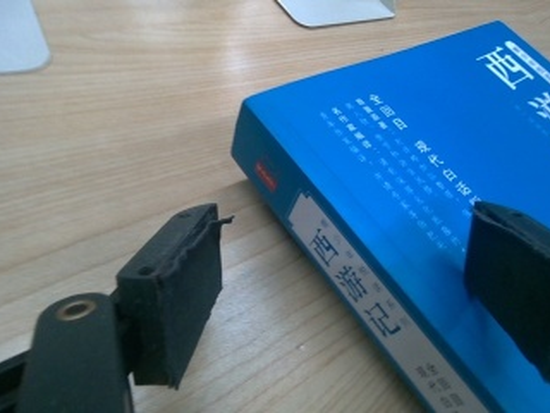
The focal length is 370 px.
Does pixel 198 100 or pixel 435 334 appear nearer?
pixel 435 334

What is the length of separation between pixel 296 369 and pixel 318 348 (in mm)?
11

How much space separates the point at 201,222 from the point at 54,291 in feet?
0.209

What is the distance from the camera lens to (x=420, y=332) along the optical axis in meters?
0.095

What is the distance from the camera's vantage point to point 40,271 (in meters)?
0.122

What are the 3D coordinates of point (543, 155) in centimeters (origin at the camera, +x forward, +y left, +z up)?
(14.2, -10.9, 2.1)

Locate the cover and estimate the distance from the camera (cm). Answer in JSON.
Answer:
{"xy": [458, 129], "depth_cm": 13.6}

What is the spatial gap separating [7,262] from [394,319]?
0.118m

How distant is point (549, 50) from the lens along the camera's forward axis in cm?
30.7

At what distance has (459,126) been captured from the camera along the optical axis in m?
0.137

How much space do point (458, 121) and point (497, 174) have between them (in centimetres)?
2.6

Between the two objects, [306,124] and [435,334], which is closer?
[435,334]

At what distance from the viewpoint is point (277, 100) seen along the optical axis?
0.119 m

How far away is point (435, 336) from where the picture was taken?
3.62 inches

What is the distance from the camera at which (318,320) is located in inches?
5.18

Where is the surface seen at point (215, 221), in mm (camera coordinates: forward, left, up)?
(94, 14, -4)

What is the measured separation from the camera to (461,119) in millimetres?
140

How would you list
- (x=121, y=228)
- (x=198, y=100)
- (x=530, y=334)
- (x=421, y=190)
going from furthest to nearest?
(x=198, y=100)
(x=121, y=228)
(x=421, y=190)
(x=530, y=334)
